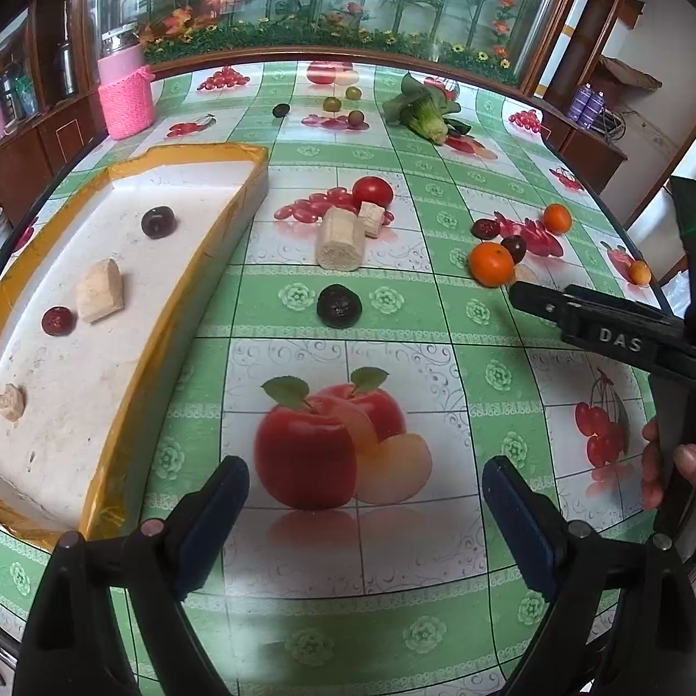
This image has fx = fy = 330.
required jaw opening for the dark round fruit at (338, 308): 2.6 cm
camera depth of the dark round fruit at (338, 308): 18.2 cm
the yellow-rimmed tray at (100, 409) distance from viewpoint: 14.3 cm
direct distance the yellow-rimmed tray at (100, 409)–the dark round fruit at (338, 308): 15.3 cm
